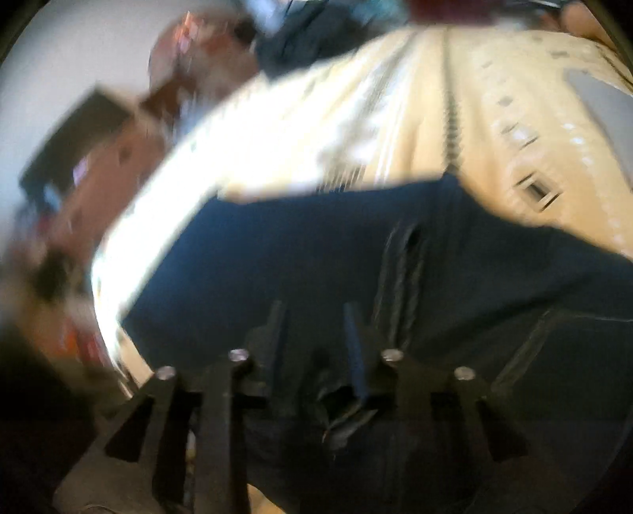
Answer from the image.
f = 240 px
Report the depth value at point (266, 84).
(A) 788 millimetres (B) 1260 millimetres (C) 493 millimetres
(A) 788 millimetres
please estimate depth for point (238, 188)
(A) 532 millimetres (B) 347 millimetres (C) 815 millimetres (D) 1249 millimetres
(B) 347 millimetres
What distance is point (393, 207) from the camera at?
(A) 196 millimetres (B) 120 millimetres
(A) 196 millimetres
